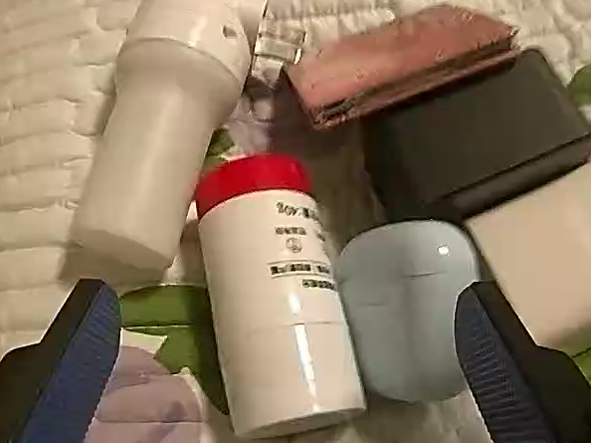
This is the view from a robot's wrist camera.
Prompt: In a 1x2 grid whose cells are indexed by increasing x, which cell contains the pale blue case @ (408,308), column 1 or column 0?
Response: column 1

Prompt: Suppose the image is mirrored so that its top and bottom trade places. Is the white block @ (572,258) then on the left or right side?
Response: right

Prompt: Going from the bottom of the image toward the top, which do you get to later: the white block @ (572,258) or the pink wallet @ (403,64)?
Response: the pink wallet

Prompt: Pushing the white block @ (572,258) over toward the pink wallet @ (403,64): right or left, camera view?
Response: left

Prompt: To hold on to the pink wallet @ (403,64) for as long as possible while panning, which way should the camera go, right or left?
Response: right

